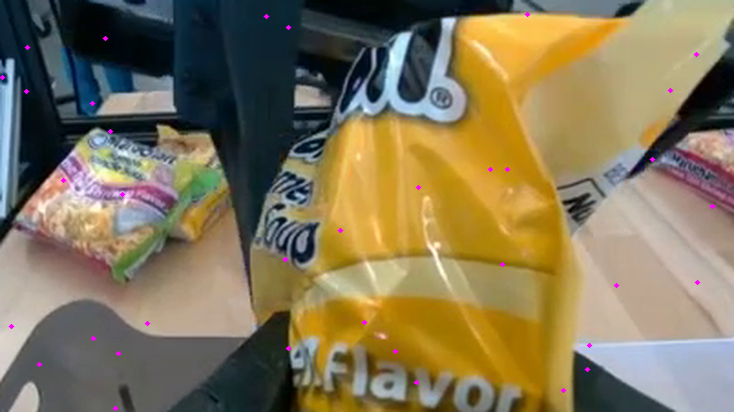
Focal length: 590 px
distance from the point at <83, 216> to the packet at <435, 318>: 41 centimeters
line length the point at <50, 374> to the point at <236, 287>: 16 centimeters
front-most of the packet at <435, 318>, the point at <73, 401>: the packet at <435, 318>
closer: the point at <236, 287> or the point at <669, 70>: the point at <669, 70>
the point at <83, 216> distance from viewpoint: 42 centimeters
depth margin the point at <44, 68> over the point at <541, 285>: 47 centimeters
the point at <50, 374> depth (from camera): 27 centimeters
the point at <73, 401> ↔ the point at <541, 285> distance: 28 centimeters
